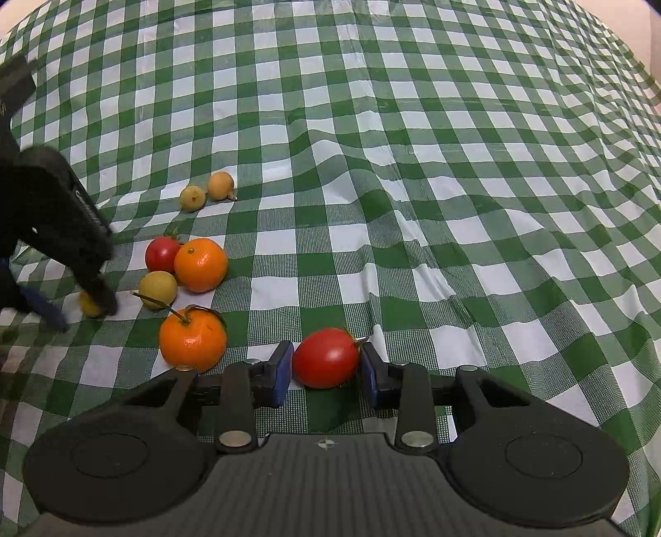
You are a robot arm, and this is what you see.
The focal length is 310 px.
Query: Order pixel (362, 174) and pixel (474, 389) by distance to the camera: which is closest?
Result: pixel (474, 389)
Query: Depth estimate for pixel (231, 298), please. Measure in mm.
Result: 203 mm
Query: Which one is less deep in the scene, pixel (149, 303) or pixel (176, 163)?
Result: pixel (149, 303)
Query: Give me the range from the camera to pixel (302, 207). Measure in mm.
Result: 277 mm
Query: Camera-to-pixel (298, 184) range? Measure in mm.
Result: 305 mm
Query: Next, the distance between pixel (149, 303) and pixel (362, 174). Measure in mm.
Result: 215 mm
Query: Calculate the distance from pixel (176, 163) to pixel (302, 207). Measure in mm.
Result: 189 mm
